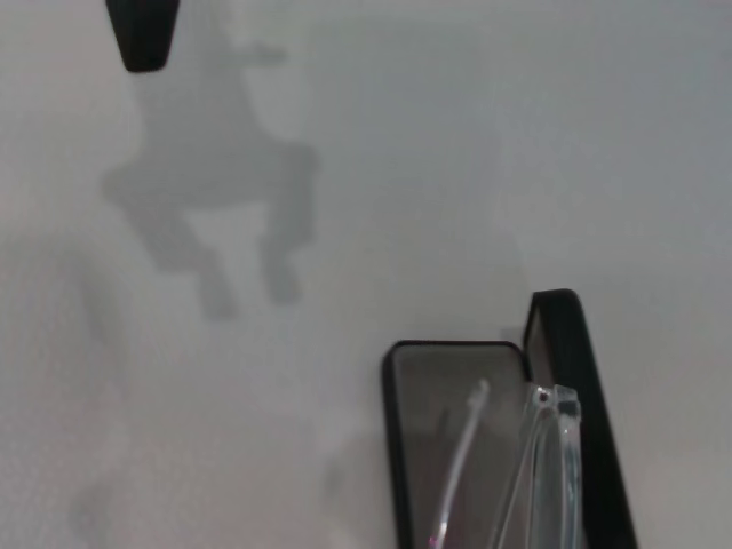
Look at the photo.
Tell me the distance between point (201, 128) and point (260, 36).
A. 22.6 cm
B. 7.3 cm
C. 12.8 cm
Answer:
B.
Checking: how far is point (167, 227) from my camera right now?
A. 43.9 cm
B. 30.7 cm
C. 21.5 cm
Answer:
B.
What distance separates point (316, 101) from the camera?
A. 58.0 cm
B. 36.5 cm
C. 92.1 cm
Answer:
B.
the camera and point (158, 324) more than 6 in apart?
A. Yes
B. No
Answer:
A.
